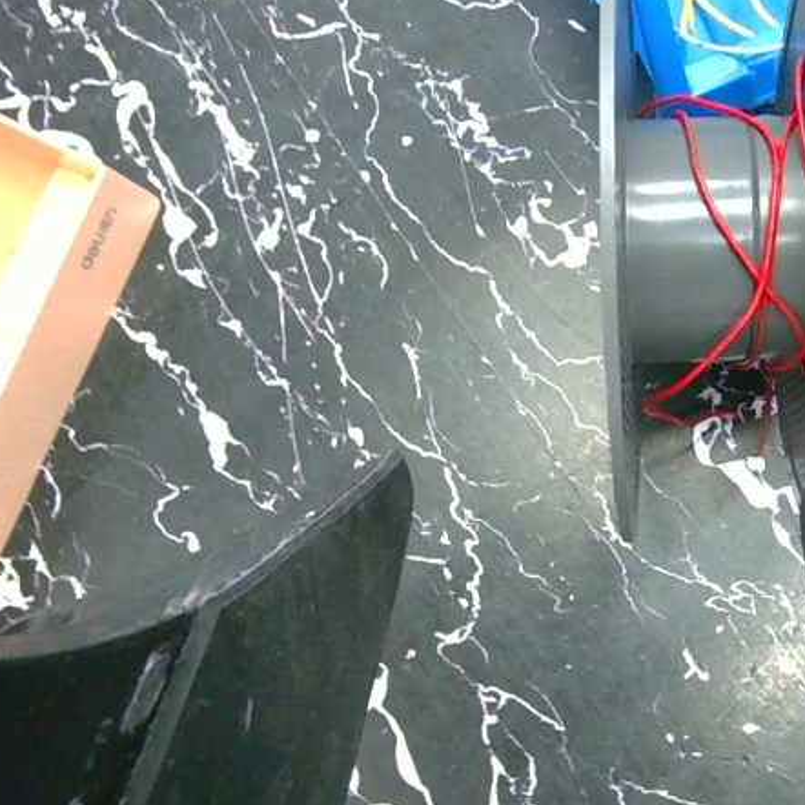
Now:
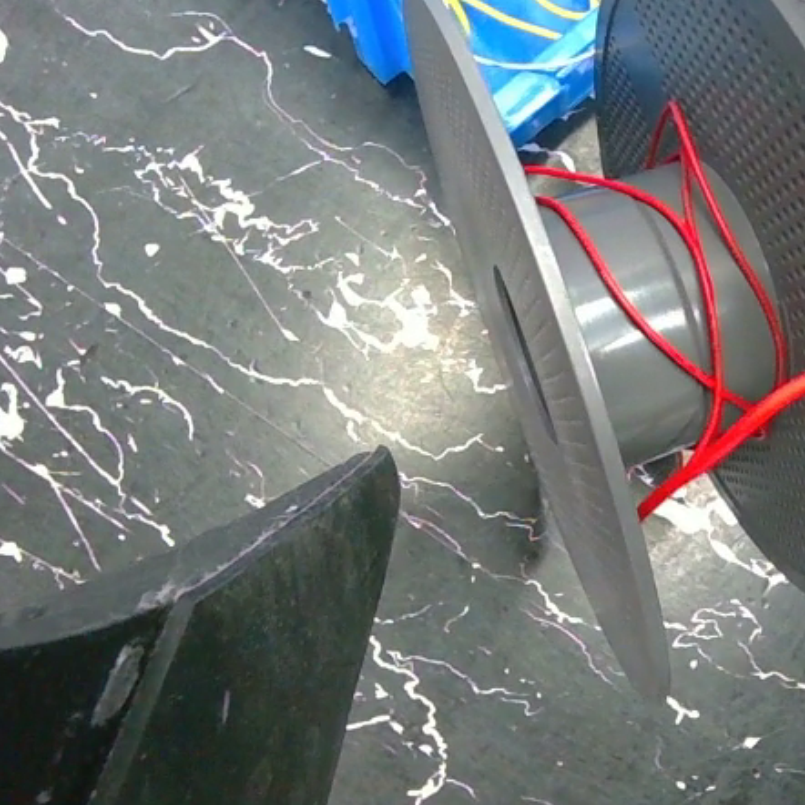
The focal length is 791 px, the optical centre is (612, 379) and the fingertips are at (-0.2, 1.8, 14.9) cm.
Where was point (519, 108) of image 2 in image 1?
[707, 79]
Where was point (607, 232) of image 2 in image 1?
[714, 148]
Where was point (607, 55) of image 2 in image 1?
[786, 49]
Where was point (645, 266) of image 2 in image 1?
[733, 177]
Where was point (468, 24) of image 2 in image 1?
[694, 17]
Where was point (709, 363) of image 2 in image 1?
[763, 266]
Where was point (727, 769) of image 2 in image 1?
[719, 744]
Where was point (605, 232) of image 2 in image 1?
[713, 147]
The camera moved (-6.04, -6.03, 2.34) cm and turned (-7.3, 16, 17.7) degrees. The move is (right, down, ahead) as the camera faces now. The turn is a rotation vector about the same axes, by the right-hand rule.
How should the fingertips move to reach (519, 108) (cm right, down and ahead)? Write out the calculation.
In image 1: (707, 79)
Lens distortion: small
With the camera's turn undone = (707, 79) rotated by (7.3, -16, -17.7) degrees = (366, -31)
Parallax in x = 366 - 519 = -153 px
Pixels from centre = 366 - 612 = -246 px
Depth = (focal length * move right - pixels from centre * move ahead) / parallax = (791 * (-6.04) - (-246) * 2.34) / (-153) = (-4777.64 - (-575.64)) / (-153) = -4202 / (-153) = 27.5 cm
Right of the camera = (x - centre x) * depth / focal length = (519 - 612) * 27.5 / 791 = -3.2 cm
Down from the camera = (y - centre y) * depth / focal length = (108 - 379) * 27.5 / 791 = -9.4 cm
From the fingertips = (right, down, depth) - fingertips = (-3.2, -9.4, 27.5) - (-0.2, 1.8, 14.9) = (-3.0, -11.2, 12.6) cm
Would closing now pinch that exact spot? no
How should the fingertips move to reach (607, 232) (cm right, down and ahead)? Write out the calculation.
In image 1: (714, 148)
Lens distortion: small
With the camera's turn undone = (714, 148) rotated by (7.3, -16, -17.7) degrees = (398, 43)
Parallax in x = 398 - 607 = -209 px
Pixels from centre = 398 - 612 = -214 px
Depth = (focal length * move right - pixels from centre * move ahead) / parallax = (791 * (-6.04) - (-214) * 2.34) / (-209) = (-4777.64 - (-500.76)) / (-209) = -4276.88 / (-209) = 20.5 cm
Right of the camera = (x - centre x) * depth / focal length = (607 - 612) * 20.5 / 791 = -0.1 cm
Down from the camera = (y - centre y) * depth / focal length = (232 - 379) * 20.5 / 791 = -3.8 cm
From the fingertips = (right, down, depth) - fingertips = (-0.1, -3.8, 20.5) - (-0.2, 1.8, 14.9) = (0.1, -5.6, 5.6) cm
Would closing now pinch that exact spot? no
